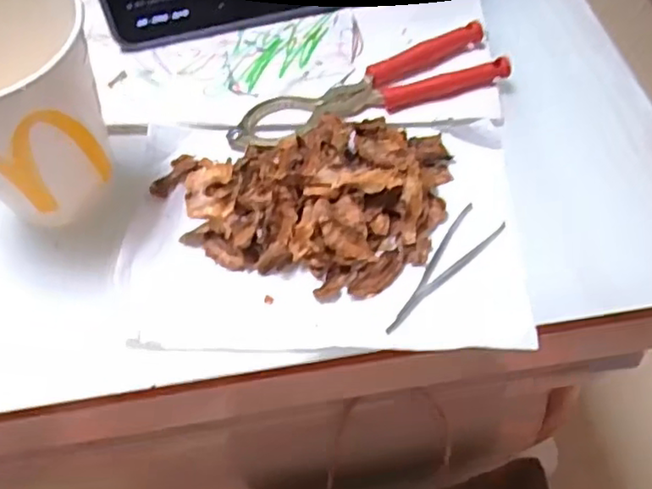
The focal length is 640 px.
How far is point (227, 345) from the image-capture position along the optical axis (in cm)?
28.5

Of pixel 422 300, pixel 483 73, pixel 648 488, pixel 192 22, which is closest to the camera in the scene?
pixel 422 300

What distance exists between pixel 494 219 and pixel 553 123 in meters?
0.08

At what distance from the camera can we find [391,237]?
0.30 metres

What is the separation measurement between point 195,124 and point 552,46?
0.703ft

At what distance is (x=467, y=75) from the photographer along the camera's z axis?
36.2cm

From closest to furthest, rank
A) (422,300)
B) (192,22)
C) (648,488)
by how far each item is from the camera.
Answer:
1. (422,300)
2. (192,22)
3. (648,488)

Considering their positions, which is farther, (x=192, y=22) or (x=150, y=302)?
(x=192, y=22)

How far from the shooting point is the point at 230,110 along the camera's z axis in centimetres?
36.5

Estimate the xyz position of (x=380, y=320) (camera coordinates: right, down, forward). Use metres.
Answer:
(0.024, 0.034, 0.283)

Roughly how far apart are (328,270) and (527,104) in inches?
6.14

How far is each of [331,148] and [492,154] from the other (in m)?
0.09

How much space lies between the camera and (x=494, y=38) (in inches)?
15.19

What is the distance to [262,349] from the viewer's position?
0.930ft

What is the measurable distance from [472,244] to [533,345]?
0.06 metres

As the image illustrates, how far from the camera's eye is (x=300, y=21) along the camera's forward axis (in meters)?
0.41

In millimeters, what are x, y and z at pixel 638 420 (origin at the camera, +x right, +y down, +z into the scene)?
(364, 206, 744)

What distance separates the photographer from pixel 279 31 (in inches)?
15.85

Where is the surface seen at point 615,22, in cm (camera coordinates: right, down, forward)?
(50.7, -39.0, 112.0)

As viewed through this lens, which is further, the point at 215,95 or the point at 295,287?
the point at 215,95

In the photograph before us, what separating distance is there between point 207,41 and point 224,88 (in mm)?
46

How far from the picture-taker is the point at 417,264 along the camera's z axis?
0.30m
